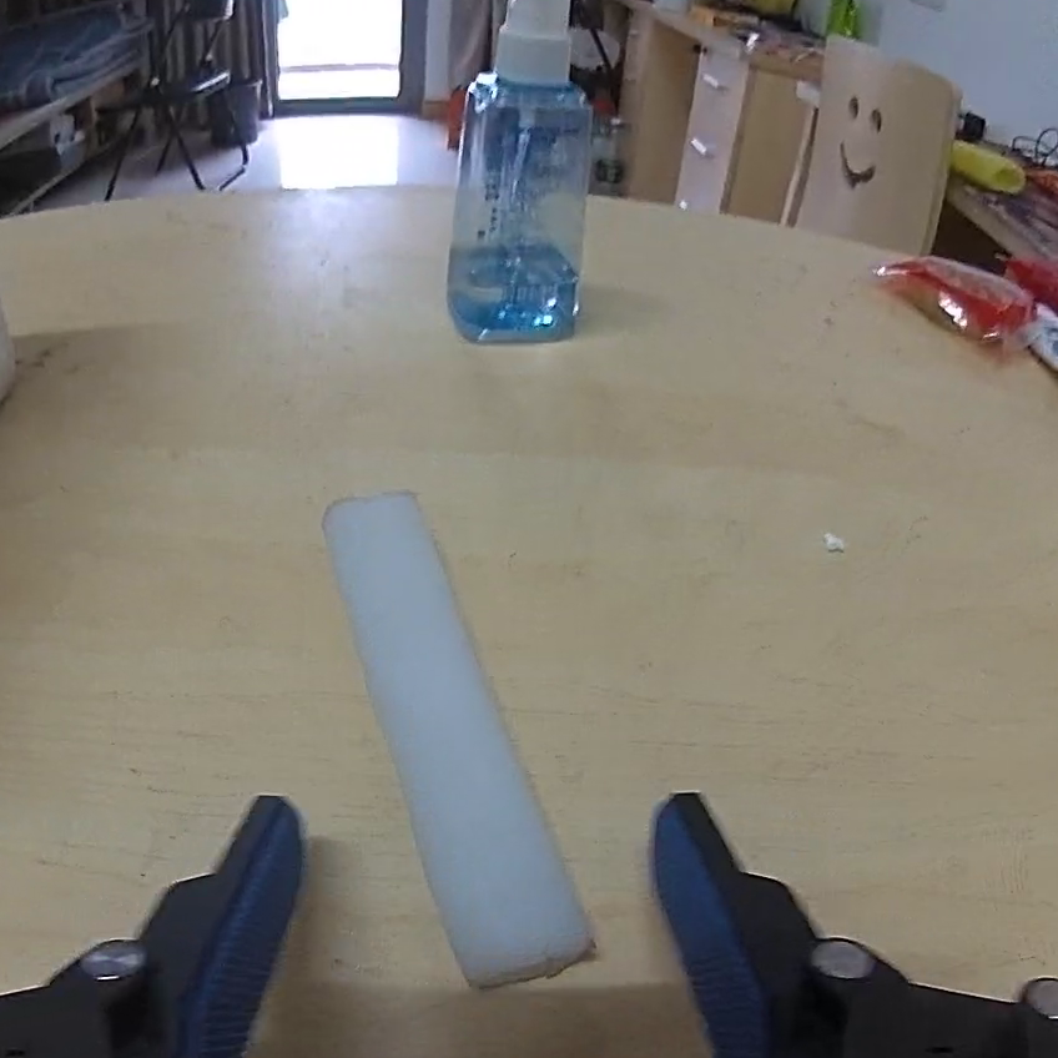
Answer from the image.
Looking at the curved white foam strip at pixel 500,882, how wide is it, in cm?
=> 2.2cm wide.
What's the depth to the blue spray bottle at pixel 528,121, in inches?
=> That's 7.6in.
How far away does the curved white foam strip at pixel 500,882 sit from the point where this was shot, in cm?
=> The camera is 12.2cm from the curved white foam strip at pixel 500,882.
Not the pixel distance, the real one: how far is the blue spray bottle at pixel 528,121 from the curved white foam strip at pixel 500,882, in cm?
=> 20.3cm or so.
